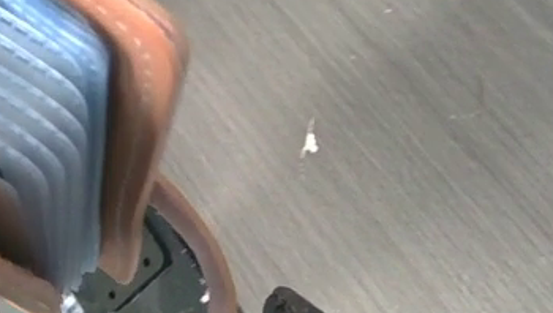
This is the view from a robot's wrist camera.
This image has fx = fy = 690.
which is nearer, the point at (163, 231) or the point at (405, 163)
Reply in plain English.
The point at (405, 163) is closest.
which is nearer, the point at (550, 158) or the point at (40, 15)
Reply in plain English.
The point at (40, 15) is closest.
which is nearer, the point at (455, 146) or the point at (30, 185)
Reply in plain English.
The point at (30, 185) is closest.
how far apart the point at (455, 146) and the point at (163, 231)
I need it in centimeters. Reply in plain English.
Looks like 19.1 cm.
Compute the depth of the point at (293, 237) in camera coordinates. I need it in centimeters. Reply in plain English.
About 41.2 cm.
what is distance between the point at (405, 163) and the point at (40, 15)
I need it in centimeters. Reply in plain English.
About 33.2 cm, straight-line.
